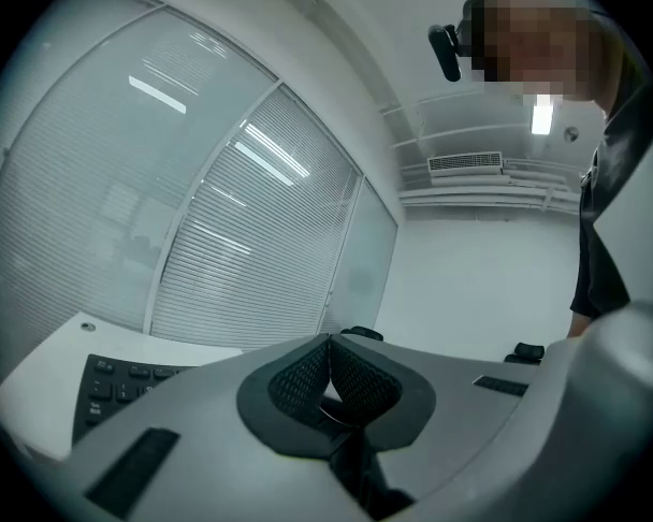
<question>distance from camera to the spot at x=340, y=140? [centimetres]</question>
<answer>Roughly 108.9 cm from the viewpoint.</answer>
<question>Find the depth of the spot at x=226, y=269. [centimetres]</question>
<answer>It's about 69.4 cm away.</answer>
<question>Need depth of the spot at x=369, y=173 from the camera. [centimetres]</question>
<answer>The depth is 141.6 cm.</answer>
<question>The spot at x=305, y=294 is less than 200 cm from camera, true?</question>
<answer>Yes.</answer>
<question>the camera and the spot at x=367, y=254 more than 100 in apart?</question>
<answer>No.</answer>
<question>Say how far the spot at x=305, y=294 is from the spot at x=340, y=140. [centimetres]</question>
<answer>That's roughly 120.1 cm.</answer>
